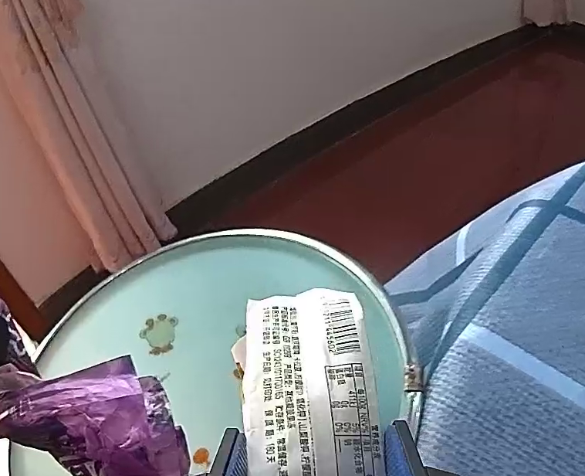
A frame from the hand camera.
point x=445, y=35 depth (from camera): 5.6 feet
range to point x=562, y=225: 0.8 feet
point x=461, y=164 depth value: 4.6 feet
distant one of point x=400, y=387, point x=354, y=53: point x=354, y=53
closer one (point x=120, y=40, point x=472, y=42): point x=120, y=40
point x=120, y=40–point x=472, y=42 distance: 4.9 feet
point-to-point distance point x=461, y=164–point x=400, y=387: 4.4 feet
